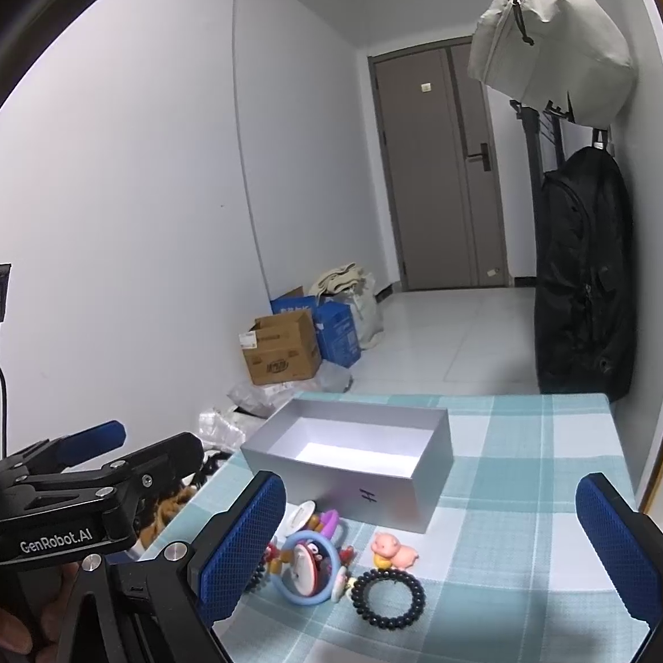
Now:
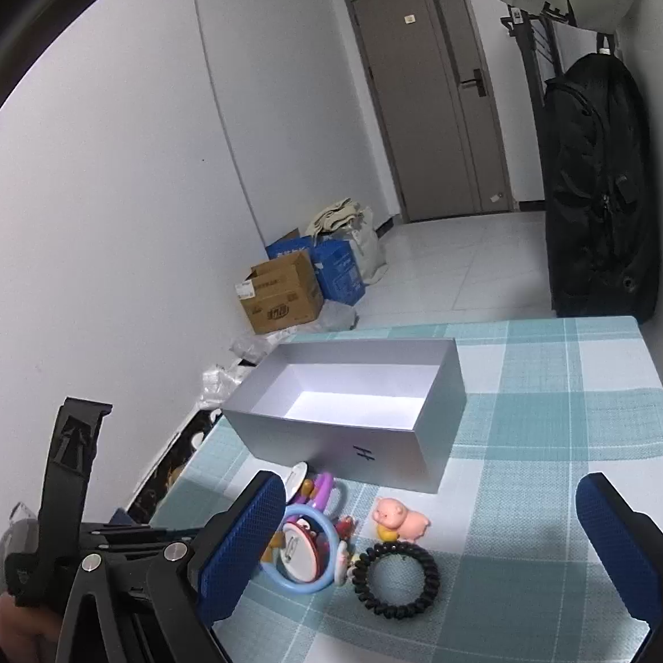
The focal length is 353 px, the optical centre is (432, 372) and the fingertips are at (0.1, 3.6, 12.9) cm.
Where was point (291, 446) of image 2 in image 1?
[302, 485]
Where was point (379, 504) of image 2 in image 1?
[377, 537]
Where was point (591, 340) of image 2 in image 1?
[564, 415]
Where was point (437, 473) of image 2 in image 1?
[427, 517]
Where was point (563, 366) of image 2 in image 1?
[538, 436]
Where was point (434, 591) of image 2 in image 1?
[420, 609]
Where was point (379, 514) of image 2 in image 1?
[377, 545]
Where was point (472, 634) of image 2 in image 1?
[451, 643]
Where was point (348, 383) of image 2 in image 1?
[351, 439]
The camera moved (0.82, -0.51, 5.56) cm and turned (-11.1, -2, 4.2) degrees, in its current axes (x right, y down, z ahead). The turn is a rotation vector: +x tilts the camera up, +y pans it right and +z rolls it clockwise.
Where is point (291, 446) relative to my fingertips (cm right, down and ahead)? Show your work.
Match in image 1: (302, 485)
Lens distortion: significant, but it mostly cancels in the depth
With the camera's turn undone = (302, 485) rotated by (11.1, 2, -4.2) degrees = (327, 420)
Shift in x = 327 - 291 = 36 px
Pixels from centre = 327 - 432 = -105 px
Depth = (focal length · move right - pixels from centre · move ahead) / shift = (353 · 0.82 - (-105) · 5.56) / 36 = (289.46 - (-583.8)) / 36 = 873.26 / 36 = 24.3 cm
Right of the camera ≈ -10.4 cm
Down from the camera ≈ 5.5 cm
From the fingertips = (right, down, depth) - fingertips = (-10.4, 5.5, 24.3) - (0.1, 3.6, 12.9) = (-10.5, 1.9, 11.4) cm
Would closing now pinch that exact spot? no
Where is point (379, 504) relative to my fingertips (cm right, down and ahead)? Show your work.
Match in image 1: (377, 537)
Lens distortion: too large to triangulate
Estimated depth ≈ 20.7 cm
Right of the camera ≈ -3.3 cm
Down from the camera ≈ 8.2 cm
From the fingertips = (right, down, depth) - fingertips = (-3.3, 8.2, 20.7) - (0.1, 3.6, 12.9) = (-3.4, 4.6, 7.8) cm
Would closing now pinch that exact spot? no
